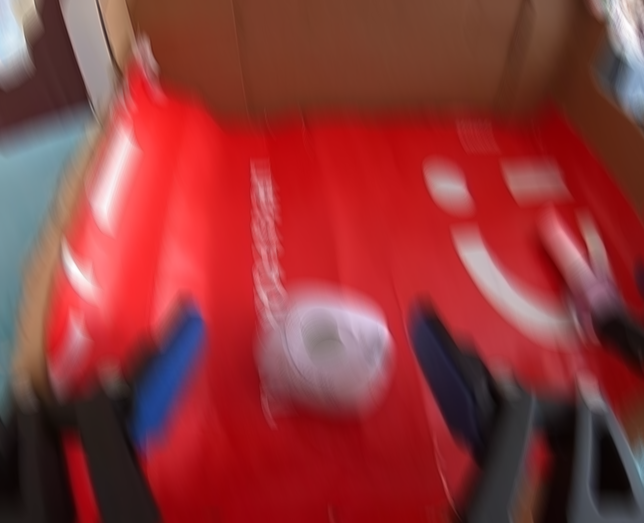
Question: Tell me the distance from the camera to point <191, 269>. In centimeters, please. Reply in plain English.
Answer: Point <191, 269> lies at roughly 15.6 centimeters from the camera.

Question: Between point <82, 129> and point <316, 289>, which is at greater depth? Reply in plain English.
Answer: Seen from the camera, of point <82, 129> and point <316, 289> the further one is point <82, 129>.

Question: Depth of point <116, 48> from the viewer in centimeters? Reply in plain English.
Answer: In camera coordinates, point <116, 48> has a depth of 13.4 centimeters.

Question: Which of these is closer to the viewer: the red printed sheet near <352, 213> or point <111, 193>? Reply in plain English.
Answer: Depth-wise, of the red printed sheet near <352, 213> and point <111, 193>, the nearer is point <111, 193>.

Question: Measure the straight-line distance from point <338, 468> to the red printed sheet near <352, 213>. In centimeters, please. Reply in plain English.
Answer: The vector from point <338, 468> to the red printed sheet near <352, 213> has a length of 13.3 centimeters.

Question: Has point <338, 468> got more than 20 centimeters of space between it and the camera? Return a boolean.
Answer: False

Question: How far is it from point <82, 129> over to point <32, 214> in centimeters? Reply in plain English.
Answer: Point <82, 129> and point <32, 214> are 11.2 centimeters apart.

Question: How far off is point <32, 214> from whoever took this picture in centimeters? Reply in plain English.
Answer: Measured from the camera, point <32, 214> is 18.3 centimeters away.

